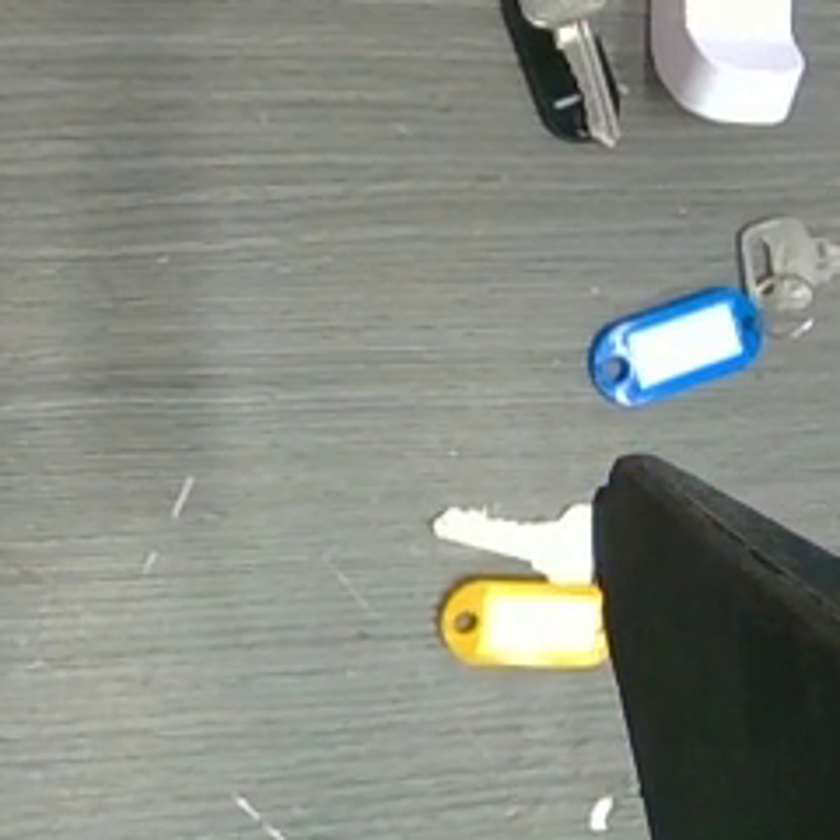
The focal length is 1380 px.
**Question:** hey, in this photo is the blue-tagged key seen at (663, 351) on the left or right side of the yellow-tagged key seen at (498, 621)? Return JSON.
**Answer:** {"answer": "right"}

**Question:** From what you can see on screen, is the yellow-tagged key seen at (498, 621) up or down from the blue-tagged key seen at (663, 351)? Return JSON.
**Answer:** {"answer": "down"}

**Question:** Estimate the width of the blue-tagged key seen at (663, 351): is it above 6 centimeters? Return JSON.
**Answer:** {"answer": false}

